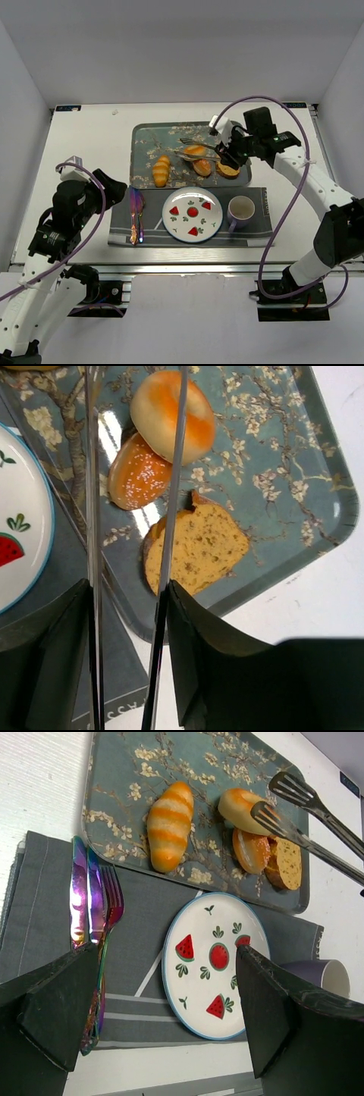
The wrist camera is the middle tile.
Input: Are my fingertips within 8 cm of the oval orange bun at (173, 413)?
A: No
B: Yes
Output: A
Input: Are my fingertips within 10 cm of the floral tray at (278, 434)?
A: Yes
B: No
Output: B
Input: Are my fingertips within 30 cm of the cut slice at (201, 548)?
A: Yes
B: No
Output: A
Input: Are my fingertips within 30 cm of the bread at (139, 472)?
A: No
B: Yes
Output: B
